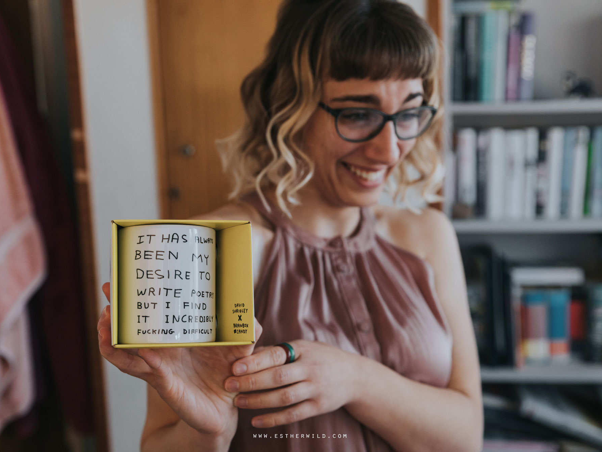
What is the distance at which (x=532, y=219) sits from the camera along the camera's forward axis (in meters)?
1.25

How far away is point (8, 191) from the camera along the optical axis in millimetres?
1072

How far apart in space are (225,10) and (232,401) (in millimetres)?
681

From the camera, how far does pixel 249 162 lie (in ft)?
2.71

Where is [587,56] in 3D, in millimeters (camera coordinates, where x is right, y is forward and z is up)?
(863, 1374, 509)

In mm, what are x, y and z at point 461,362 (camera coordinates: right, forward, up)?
(294, 833, -250)

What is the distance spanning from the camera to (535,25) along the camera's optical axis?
1.37m

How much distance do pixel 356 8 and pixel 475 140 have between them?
67cm

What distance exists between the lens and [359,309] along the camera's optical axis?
759 millimetres

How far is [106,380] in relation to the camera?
102 centimetres

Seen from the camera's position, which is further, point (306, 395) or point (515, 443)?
point (515, 443)

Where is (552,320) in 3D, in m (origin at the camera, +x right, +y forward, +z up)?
(0.69, 1.26, -0.26)

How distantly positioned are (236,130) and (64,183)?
57 centimetres

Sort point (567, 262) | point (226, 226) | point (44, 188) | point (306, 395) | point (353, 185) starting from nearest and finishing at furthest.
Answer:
point (226, 226) < point (306, 395) < point (353, 185) < point (44, 188) < point (567, 262)

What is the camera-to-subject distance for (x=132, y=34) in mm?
858

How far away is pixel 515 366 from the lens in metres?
1.26

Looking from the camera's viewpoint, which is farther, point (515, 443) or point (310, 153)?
point (515, 443)

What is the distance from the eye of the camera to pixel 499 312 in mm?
1252

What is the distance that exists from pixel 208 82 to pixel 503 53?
0.81 meters

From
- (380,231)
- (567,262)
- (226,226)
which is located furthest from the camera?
(567,262)

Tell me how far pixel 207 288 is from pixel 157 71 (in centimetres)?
57

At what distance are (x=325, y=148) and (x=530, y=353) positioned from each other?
93 cm

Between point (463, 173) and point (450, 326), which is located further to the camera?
point (463, 173)
